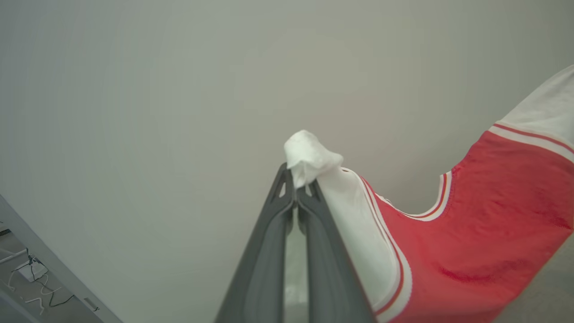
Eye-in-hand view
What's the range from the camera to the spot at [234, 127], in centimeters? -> ~35.9 cm
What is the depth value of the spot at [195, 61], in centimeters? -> ~29.8 cm
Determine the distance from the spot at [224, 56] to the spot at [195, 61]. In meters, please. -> ~0.040 m
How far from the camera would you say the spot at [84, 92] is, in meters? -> ~0.269 m
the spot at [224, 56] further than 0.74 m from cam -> No
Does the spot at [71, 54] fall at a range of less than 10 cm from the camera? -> No
